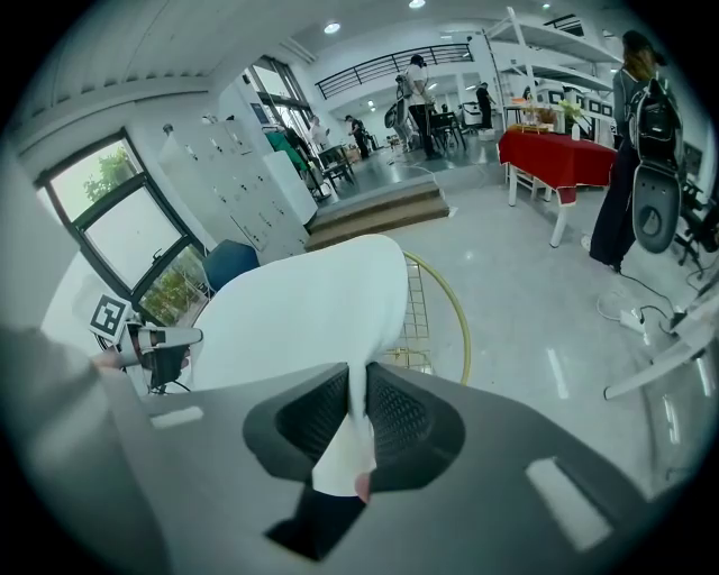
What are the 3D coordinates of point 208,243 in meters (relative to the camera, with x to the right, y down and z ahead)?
(-1.588, -0.405, 1.409)

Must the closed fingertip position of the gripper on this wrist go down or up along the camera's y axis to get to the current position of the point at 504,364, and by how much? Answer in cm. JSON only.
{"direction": "down", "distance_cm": 34.3}

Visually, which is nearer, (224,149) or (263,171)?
(224,149)

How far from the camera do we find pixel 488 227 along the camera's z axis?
1248 mm

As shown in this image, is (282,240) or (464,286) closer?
(464,286)

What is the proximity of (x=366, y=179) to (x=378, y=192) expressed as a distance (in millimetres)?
815

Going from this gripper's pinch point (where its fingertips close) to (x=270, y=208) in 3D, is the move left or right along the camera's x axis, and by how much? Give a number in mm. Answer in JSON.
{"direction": "left", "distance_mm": 959}

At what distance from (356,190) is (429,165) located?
3.728ft

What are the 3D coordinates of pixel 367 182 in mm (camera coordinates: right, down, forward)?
(126, -1576, 2470)

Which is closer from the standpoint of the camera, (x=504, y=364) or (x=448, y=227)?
(x=504, y=364)

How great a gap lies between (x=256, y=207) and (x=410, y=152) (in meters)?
3.468

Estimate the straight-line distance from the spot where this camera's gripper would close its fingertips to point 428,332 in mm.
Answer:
913

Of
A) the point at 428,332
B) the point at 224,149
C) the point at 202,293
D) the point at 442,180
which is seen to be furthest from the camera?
the point at 442,180

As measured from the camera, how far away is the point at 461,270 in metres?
1.085

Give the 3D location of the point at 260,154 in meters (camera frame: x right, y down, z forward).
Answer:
(-1.124, -1.435, 1.481)

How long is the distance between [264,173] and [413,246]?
5.824ft

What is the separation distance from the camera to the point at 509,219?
1.210 metres

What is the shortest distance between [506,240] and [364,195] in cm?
173.7

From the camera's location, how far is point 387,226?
1757 millimetres

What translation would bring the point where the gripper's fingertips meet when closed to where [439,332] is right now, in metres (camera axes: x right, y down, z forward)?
(0.449, 0.231, 0.763)

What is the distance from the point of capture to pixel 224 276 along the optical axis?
41.19 inches

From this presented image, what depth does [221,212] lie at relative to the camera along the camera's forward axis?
1.146m

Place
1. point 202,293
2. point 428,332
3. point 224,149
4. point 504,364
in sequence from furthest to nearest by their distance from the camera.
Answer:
point 202,293 → point 224,149 → point 428,332 → point 504,364

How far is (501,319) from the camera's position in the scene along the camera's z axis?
2.499 ft

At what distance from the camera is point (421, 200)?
70.02 inches

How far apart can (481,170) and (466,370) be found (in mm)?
2438

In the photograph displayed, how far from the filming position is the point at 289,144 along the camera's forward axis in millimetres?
2104
